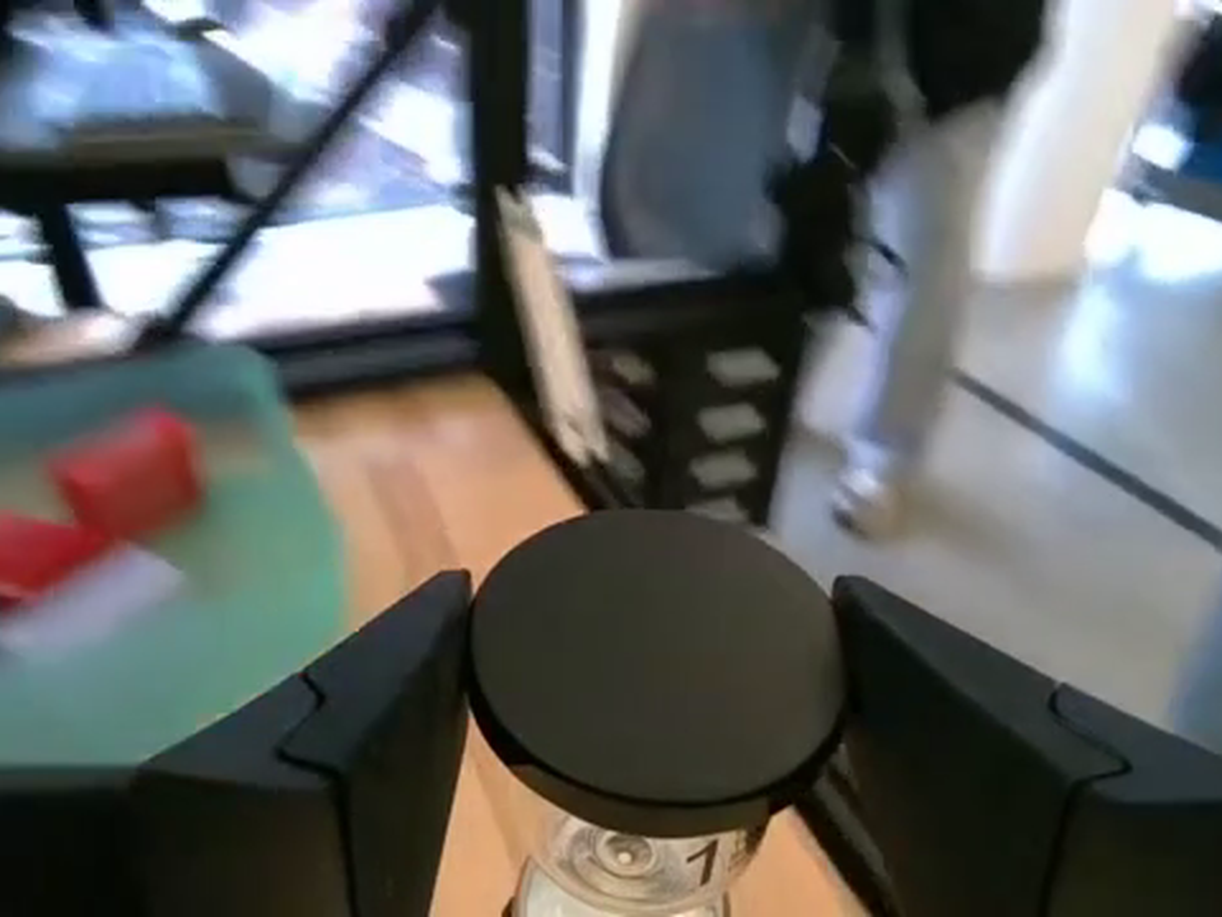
Given a 5.4 centimeters finger opening, is the round black top cap located at (512,742) too wide? Return a boolean.
Answer:
False
i want the hourglass located at (653,676) where the round black top cap located at (512,742) is. how far left/right, up/down and forward/back in camera terms? [centimeters]
Answer:
1.5 centimeters left / 0.6 centimeters down / 0.5 centimeters back
